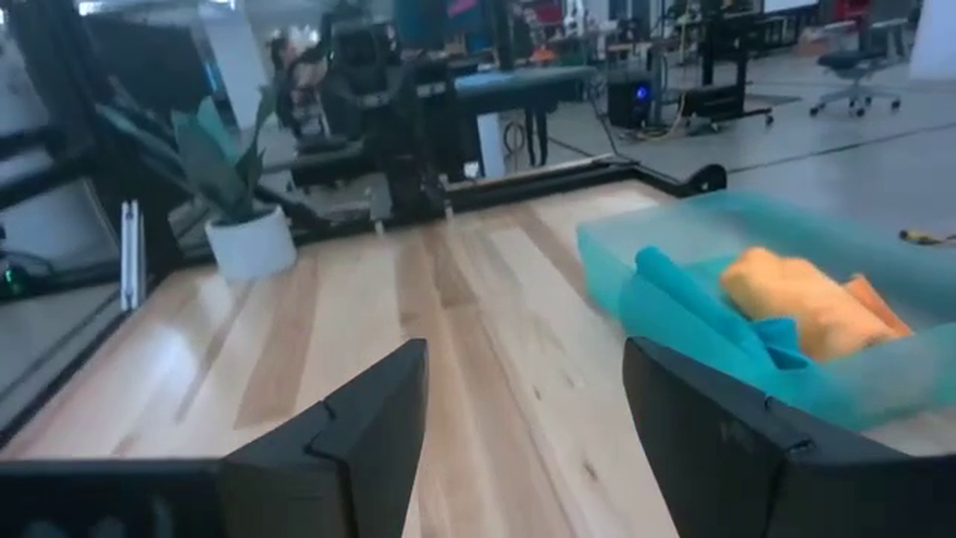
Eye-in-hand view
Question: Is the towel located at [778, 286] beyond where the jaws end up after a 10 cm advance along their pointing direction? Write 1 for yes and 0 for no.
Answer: 1

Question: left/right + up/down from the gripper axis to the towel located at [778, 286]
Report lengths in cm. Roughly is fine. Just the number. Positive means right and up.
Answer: [+21, -8]

